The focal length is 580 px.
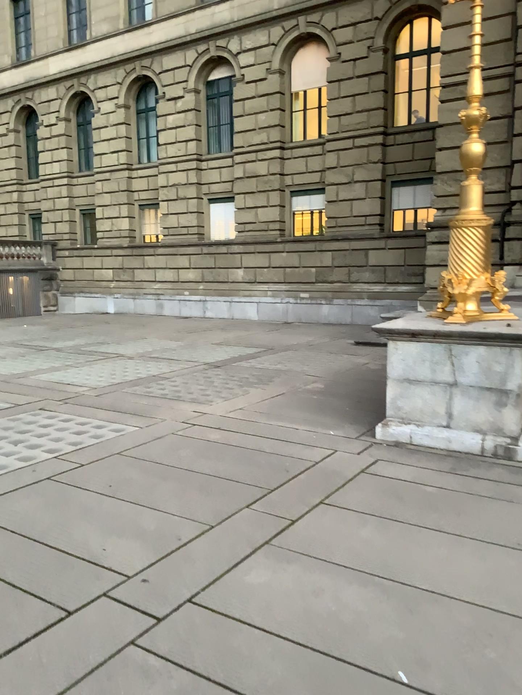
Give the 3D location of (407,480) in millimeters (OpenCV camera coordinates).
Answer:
(1157, 1102, 4516)

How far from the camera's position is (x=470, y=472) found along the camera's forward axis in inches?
184

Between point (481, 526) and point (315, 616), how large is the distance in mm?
1497

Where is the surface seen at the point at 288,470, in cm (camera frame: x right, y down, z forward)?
(23, 108, 478)

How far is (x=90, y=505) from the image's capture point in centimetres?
409

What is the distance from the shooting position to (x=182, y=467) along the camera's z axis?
486 cm

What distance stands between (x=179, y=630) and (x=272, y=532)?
110 centimetres

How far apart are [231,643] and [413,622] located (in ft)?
2.85

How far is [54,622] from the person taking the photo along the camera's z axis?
2732 millimetres

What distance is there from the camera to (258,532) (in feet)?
12.1

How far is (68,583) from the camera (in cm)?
307

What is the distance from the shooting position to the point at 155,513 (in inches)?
156

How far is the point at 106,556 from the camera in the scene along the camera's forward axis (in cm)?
337

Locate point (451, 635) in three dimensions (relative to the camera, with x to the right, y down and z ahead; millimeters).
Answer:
(874, 1350, 2635)

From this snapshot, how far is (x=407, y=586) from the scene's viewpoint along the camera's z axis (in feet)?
9.98
